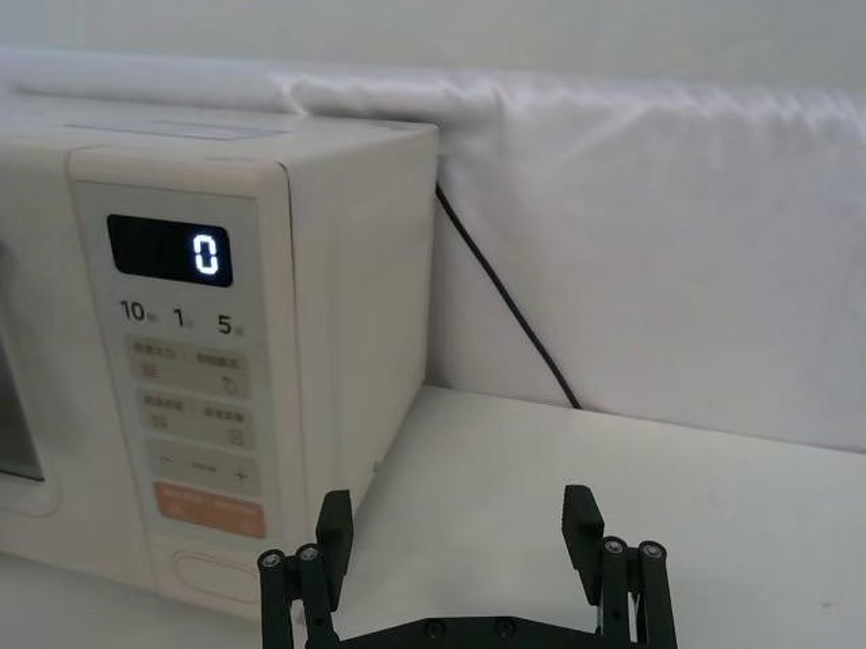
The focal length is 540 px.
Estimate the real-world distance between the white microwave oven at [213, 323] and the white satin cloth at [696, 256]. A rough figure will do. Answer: 384 mm
